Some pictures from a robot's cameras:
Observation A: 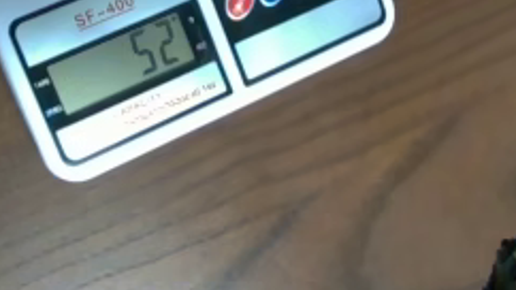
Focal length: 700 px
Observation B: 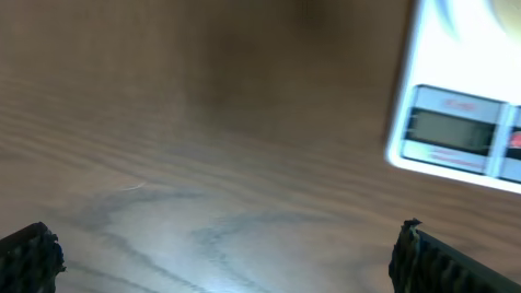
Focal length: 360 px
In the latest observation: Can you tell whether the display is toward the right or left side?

right

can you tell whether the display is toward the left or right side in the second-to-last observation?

left

